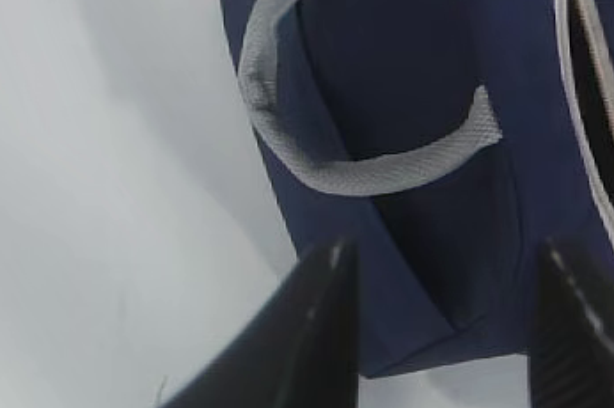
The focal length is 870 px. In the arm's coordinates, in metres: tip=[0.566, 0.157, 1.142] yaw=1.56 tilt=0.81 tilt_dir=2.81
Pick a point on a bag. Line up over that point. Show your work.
Bag: pixel (394, 16)
Spot straight below the gripper: (207, 395)
Gap right in the picture: about 0.041 m
Gap up in the picture: about 0.132 m
Picture right, in the arm's axes = (cos(yaw), sin(yaw)) = (cos(1.56), sin(1.56)) = (0.011, 1.000)
Picture up, in the arm's axes = (-sin(yaw), cos(yaw)) = (-1.000, 0.011)
Move = gap right * picture right + gap up * picture up = 0.041 * (0.011, 1.000) + 0.132 * (-1.000, 0.011) = (-0.132, 0.042) m
Target = tip + move = (0.566, 0.157) + (-0.132, 0.042) = (0.434, 0.199) m
Length of the move = sqrt((-0.132)^2 + 0.042^2) = 0.139 m
Lined up already (within 0.02 m)? 0.139 >= 0.02, so no
